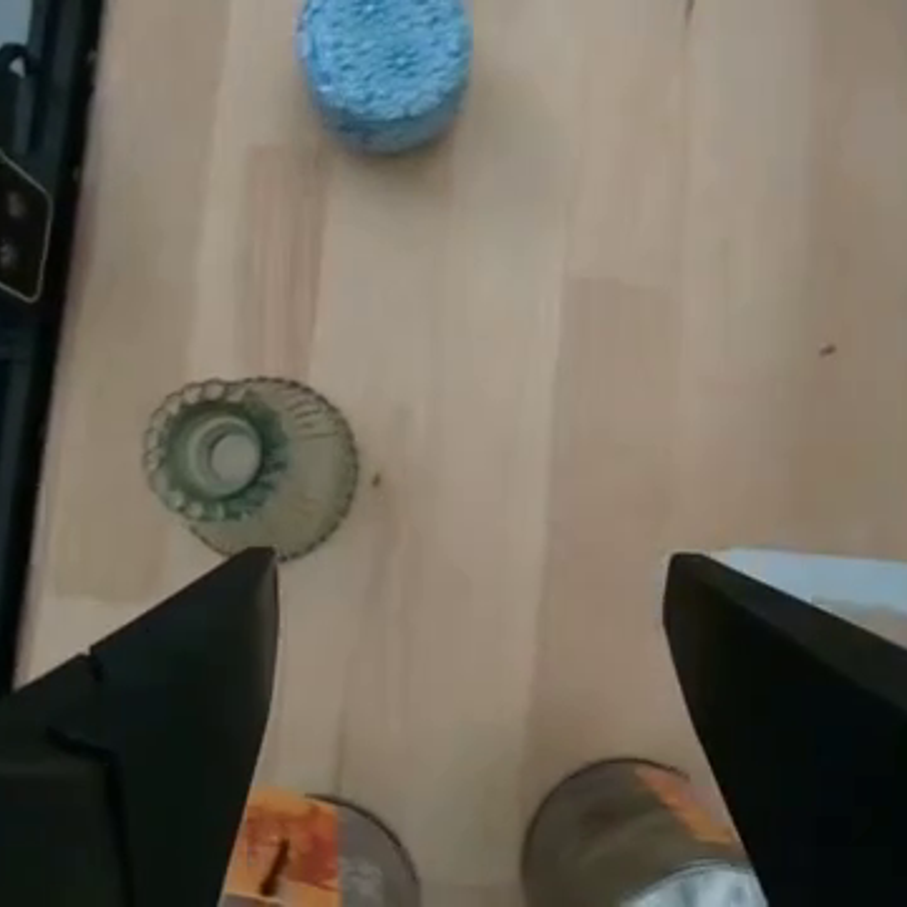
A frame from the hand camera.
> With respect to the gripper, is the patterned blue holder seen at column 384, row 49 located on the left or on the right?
From what I can see, left.
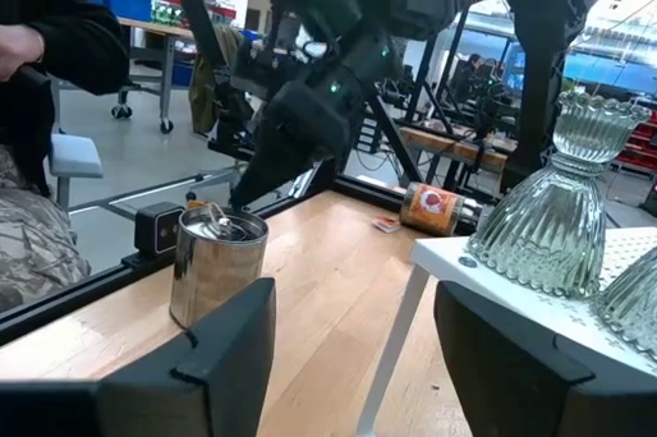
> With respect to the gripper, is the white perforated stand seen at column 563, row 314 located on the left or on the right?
From what I can see, right.
